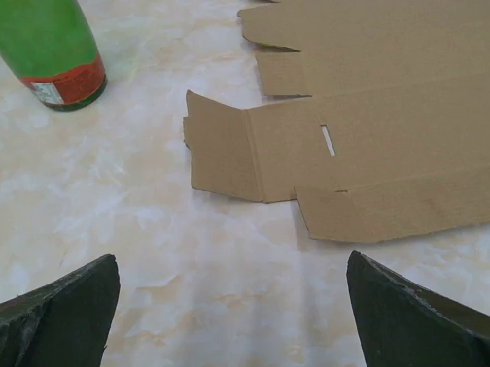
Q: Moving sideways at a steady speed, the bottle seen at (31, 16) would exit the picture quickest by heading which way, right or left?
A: Left.
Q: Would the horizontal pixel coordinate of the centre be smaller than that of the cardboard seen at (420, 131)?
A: Yes.
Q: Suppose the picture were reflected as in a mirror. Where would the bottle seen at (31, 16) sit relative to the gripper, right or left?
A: Right.
